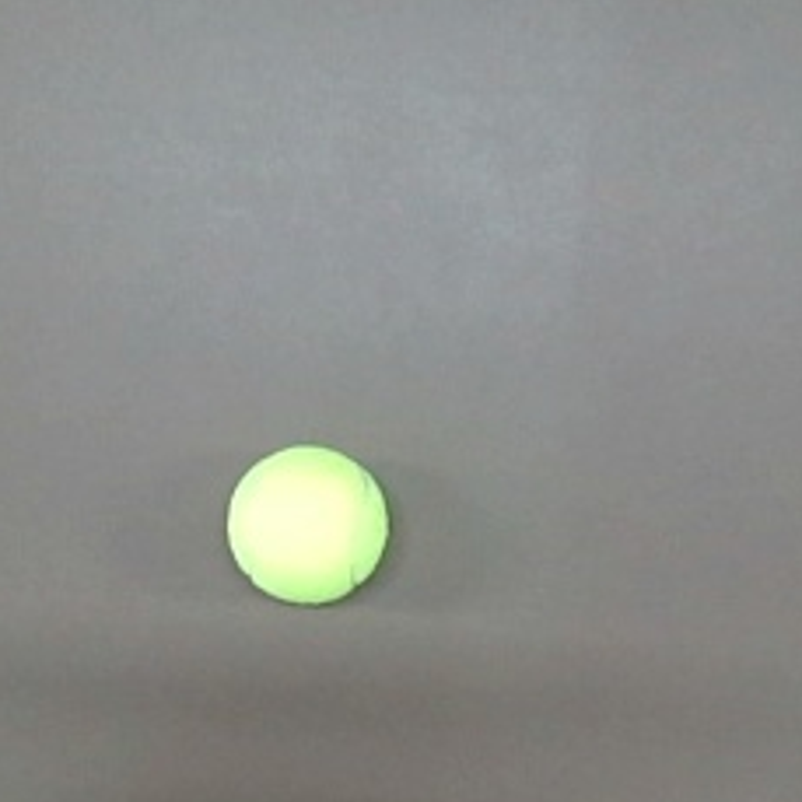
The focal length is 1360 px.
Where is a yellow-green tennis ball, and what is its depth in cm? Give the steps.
Location: (309, 520)
Edge pixels: (308, 446), (308, 604)
Apparent size = 604 - 446 = 158 px
Real size ≈ 6.5 cm
Distance from the camera = focal length × real size / apparent size = 1360 × 6.5 / 158 = 55.9 cm
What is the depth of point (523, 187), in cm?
58.5
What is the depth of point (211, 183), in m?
0.59
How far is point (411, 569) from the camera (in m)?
0.60
